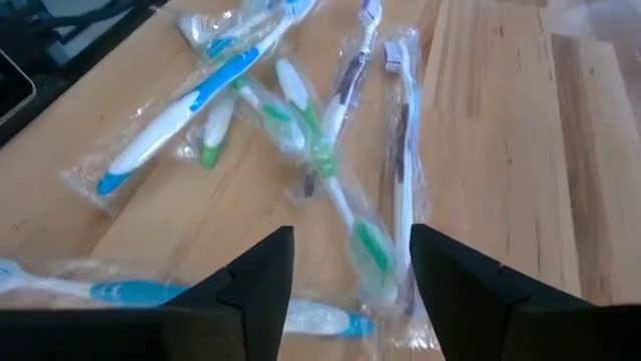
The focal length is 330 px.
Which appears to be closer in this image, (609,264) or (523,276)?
(523,276)

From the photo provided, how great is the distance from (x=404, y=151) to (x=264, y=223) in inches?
3.41

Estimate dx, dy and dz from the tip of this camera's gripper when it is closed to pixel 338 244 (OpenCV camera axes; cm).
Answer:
(-0.5, 1.2, 4.5)

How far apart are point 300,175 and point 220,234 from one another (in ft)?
0.17

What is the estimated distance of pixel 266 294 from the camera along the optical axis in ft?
0.24

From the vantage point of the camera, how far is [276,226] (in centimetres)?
15.9

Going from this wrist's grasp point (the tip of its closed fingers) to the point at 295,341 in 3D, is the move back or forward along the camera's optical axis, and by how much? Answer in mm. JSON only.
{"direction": "forward", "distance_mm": 22}

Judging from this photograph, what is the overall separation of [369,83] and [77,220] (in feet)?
0.60

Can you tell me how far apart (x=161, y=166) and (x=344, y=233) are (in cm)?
10.6

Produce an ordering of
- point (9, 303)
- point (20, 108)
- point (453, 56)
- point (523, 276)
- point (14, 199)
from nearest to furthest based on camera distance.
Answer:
point (523, 276)
point (9, 303)
point (14, 199)
point (20, 108)
point (453, 56)

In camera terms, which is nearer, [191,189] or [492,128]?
[191,189]

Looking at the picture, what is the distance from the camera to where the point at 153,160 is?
0.585ft

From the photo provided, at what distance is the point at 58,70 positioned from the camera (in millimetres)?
216

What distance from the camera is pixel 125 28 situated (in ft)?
0.83

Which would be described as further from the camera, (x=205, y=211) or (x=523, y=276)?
(x=205, y=211)

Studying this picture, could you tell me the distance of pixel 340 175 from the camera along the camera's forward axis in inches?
6.90

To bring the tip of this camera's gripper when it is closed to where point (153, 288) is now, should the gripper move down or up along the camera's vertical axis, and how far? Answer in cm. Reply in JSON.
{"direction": "down", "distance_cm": 2.8}

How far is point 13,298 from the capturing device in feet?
0.45

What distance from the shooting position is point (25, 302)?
13.7 centimetres

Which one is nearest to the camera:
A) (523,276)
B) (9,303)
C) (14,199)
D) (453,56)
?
(523,276)

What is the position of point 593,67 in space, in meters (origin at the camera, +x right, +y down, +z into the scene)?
(0.192, -0.081, 0.232)

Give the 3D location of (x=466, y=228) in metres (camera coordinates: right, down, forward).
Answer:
(0.069, 0.024, 0.160)

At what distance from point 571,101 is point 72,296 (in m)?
0.30

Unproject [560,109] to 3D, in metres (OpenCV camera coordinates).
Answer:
(0.150, -0.045, 0.207)

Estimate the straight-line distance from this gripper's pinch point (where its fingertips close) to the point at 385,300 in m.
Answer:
0.05

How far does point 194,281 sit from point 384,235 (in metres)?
0.09

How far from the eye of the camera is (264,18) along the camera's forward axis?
22.4cm
